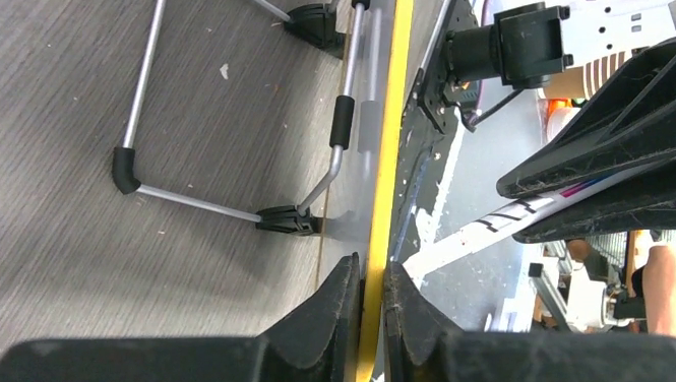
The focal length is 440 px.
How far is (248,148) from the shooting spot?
0.324 meters

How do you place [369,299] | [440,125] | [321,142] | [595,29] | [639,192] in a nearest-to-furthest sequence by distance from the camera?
1. [369,299]
2. [639,192]
3. [321,142]
4. [595,29]
5. [440,125]

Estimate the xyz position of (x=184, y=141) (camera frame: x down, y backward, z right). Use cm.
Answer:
(-3.1, -28.8, -9.6)

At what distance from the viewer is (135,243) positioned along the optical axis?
0.263 meters

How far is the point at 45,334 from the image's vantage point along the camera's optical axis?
22.9 centimetres

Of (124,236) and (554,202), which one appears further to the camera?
(124,236)

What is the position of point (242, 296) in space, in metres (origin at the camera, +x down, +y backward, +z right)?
(0.076, -0.318, -0.068)

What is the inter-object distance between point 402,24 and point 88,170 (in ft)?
0.621

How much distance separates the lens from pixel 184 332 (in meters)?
0.285

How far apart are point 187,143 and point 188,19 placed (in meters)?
0.078

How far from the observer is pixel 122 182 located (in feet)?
0.837

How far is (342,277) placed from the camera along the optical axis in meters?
0.116

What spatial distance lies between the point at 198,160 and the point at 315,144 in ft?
0.365

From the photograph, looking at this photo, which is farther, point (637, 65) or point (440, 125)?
point (440, 125)

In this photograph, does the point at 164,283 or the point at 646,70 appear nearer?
the point at 646,70

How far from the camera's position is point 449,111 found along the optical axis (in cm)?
55.5

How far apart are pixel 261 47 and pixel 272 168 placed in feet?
0.293

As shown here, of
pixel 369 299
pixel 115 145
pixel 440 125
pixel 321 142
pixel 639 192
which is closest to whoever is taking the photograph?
pixel 369 299

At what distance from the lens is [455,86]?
0.559m

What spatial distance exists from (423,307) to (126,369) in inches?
2.79

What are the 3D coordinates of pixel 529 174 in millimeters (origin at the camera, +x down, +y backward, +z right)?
(-6, -147, 66)

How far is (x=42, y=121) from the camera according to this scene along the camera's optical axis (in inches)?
9.07

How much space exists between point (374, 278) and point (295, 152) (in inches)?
9.96
